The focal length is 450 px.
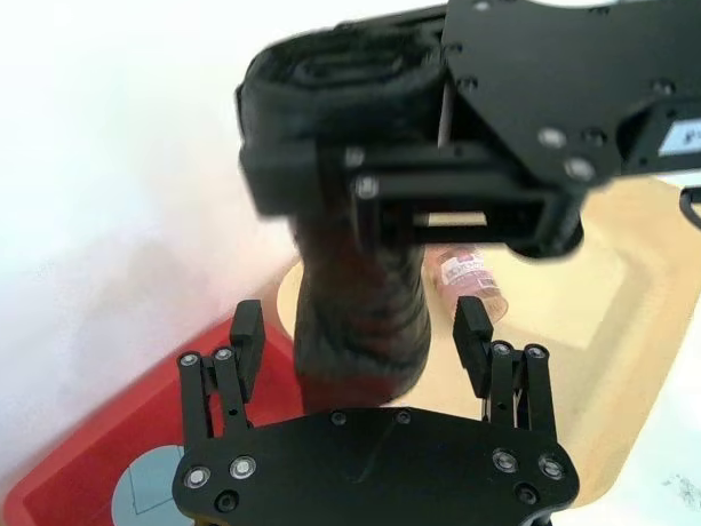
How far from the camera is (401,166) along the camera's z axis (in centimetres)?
9.0

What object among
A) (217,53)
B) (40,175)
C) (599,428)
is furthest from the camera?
(599,428)

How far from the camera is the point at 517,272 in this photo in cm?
44.7

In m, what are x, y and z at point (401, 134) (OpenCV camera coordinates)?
(0.013, -0.031, 0.110)

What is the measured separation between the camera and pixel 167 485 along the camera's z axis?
0.226 m

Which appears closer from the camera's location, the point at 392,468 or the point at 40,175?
the point at 392,468

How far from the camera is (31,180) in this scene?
186mm

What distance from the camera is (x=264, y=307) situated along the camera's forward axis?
13.18 inches

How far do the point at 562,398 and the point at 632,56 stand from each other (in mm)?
310

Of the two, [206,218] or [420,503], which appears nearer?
[420,503]

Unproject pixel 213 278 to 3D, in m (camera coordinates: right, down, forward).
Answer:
(-0.092, 0.010, 0.300)

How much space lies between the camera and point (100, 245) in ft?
0.735

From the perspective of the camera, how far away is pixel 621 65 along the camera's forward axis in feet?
0.348

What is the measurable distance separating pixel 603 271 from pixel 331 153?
1.441 ft

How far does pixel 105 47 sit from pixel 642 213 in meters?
0.474

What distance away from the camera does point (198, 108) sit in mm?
234

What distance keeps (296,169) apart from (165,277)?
20.3 cm

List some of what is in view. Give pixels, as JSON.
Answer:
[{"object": "bag", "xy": [358, 336]}]
